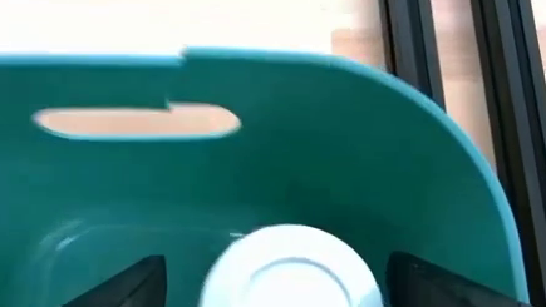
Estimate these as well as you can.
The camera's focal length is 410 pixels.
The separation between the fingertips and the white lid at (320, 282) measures 1.5 centimeters.
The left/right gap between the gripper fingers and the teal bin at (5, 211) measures 11.1 centimeters left.
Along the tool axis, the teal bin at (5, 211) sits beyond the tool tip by 6.0 centimeters.
